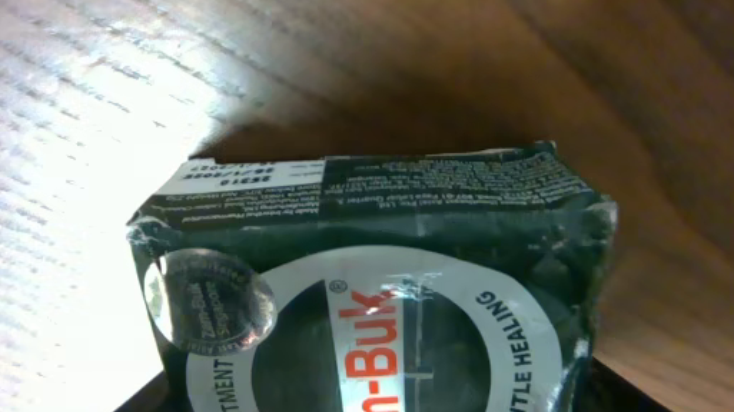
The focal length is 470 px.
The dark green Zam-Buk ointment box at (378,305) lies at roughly 6 cm from the camera.
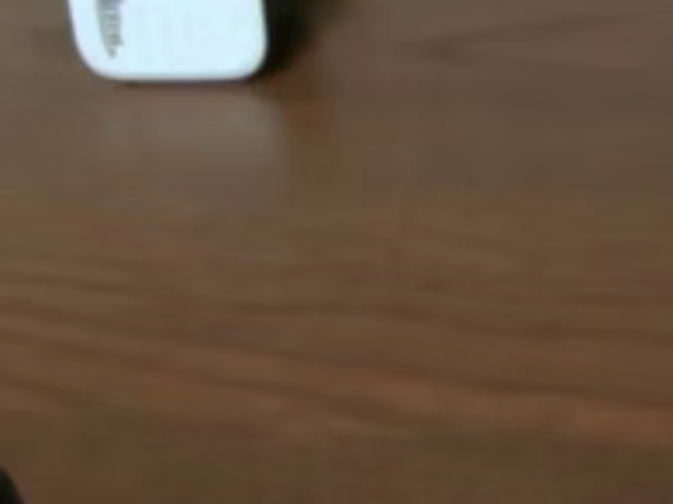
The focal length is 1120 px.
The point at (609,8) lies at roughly 55 cm from the camera.
